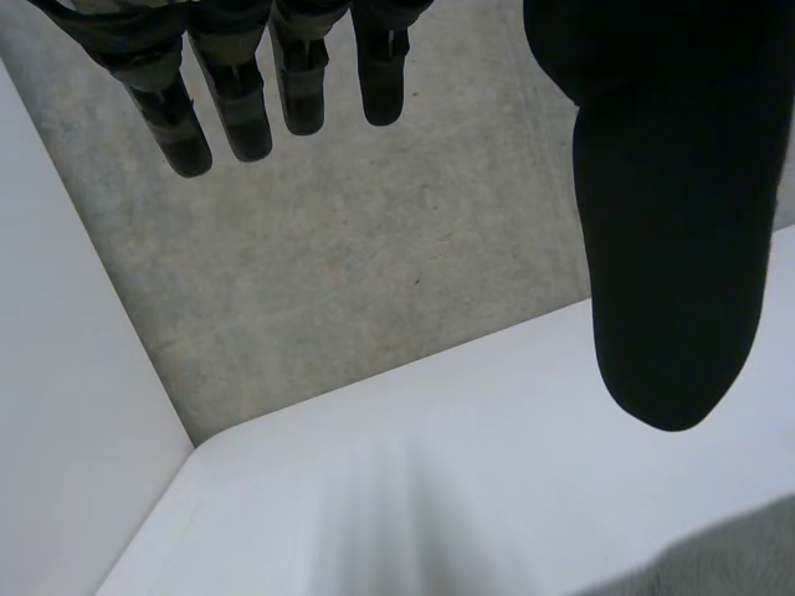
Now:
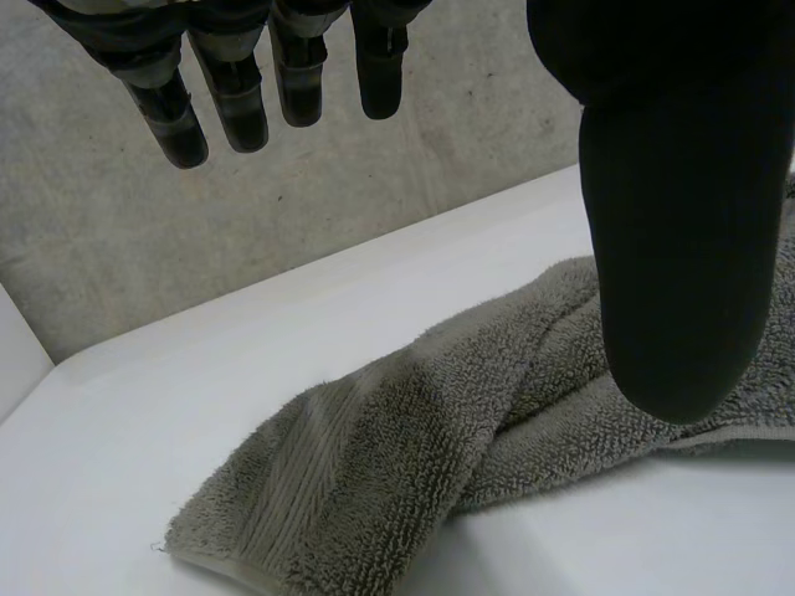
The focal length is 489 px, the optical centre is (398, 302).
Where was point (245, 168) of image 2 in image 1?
[382, 252]
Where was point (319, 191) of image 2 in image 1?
[459, 274]
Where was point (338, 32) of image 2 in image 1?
[484, 109]
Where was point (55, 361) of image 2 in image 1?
[194, 443]
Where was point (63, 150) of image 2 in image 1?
[214, 240]
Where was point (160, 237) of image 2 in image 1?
[297, 323]
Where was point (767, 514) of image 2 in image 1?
out of view
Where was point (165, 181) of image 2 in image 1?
[304, 267]
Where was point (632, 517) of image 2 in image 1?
out of view
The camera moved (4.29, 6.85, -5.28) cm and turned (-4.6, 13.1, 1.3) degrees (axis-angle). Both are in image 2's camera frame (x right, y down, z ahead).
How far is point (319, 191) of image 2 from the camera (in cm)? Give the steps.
In image 1: (459, 274)
Lens distortion: small
Without the rotation = (459, 274) rotated by (4.6, -13.1, -1.3) degrees = (346, 234)
Shift in y = 234 - 191 = 43 px
Pixels from centre = 234 - 302 = -68 px
Depth = (focal length * move down - pixels from centre * move ahead) / shift = (489 * 6.85 - (-68) * (-5.28)) / 43 = (3349.65 - 359.04) / 43 = 2990.61 / 43 = 69.5 cm
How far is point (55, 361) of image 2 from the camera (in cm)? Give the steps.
In image 1: (194, 443)
Lens distortion: small
Without the rotation = (194, 443) rotated by (4.6, -13.1, -1.3) degrees = (56, 423)
Shift in y = 423 - 361 = 62 px
Pixels from centre = 423 - 302 = 121 px
Depth = (focal length * move down - pixels from centre * move ahead) / shift = (489 * 6.85 - 121 * (-5.28)) / 62 = (3349.65 - (-638.88)) / 62 = 3988.53 / 62 = 64.3 cm
